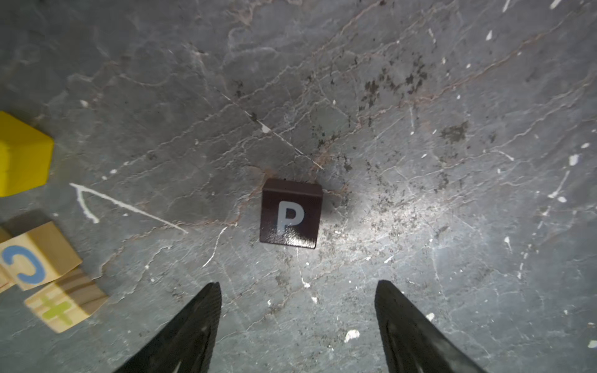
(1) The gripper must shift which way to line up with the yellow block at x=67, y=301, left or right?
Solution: Left, no doubt.
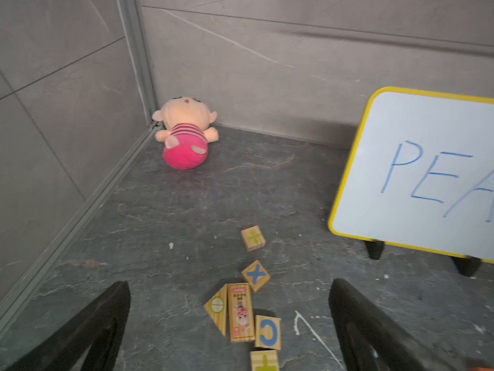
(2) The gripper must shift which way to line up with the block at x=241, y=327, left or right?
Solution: Right, no doubt.
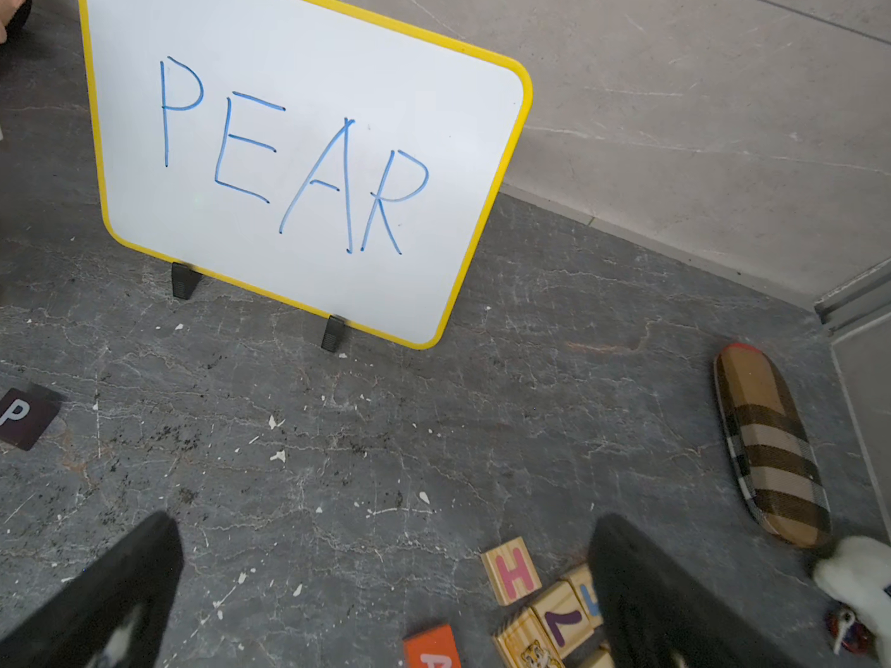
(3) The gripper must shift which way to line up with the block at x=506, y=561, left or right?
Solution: Right, no doubt.
